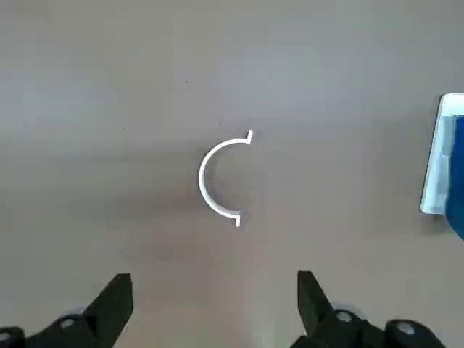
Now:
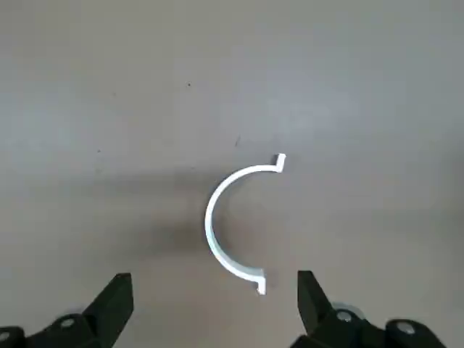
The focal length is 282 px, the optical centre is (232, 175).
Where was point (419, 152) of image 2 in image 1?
[345, 129]
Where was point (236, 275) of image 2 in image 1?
[220, 213]
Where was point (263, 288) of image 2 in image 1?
[239, 222]
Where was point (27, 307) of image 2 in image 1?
[79, 238]
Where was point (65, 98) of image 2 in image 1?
[98, 92]
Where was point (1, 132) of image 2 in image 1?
[54, 117]
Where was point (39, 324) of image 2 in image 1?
[87, 249]
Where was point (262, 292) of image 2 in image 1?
[238, 225]
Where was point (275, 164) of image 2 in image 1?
[246, 138]
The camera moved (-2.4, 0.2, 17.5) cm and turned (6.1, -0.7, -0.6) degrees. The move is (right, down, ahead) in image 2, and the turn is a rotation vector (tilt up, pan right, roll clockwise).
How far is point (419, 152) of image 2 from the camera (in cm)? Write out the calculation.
Match in image 1: (345, 129)
Lens distortion: small
With the camera's turn undone = (345, 129) rotated by (-6.1, 0.7, 0.6) degrees = (348, 160)
Shift in x = 348 - 419 = -71 px
Pixels from centre = 348 - 232 = 116 px
Depth = (focal length * move right - pixels from centre * move ahead) / shift = (282 * (-2.4) - 116 * 17.5) / (-71) = (-676.8 - 2030) / (-71) = -2706.8 / (-71) = 38.1 cm
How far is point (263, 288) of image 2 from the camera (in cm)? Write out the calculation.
Match in image 1: (239, 222)
Lens distortion: small
With the camera's turn undone = (239, 222) rotated by (-6.1, 0.7, 0.6) degrees = (242, 254)
Shift in y = 254 - 288 = -34 px
Pixels from centre = 254 - 175 = 79 px
Depth = (focal length * move down - pixels from centre * move ahead) / shift = (282 * 0.2 - 79 * 17.5) / (-34) = (56.4 - 1382.5) / (-34) = -1326.1 / (-34) = 39.0 cm
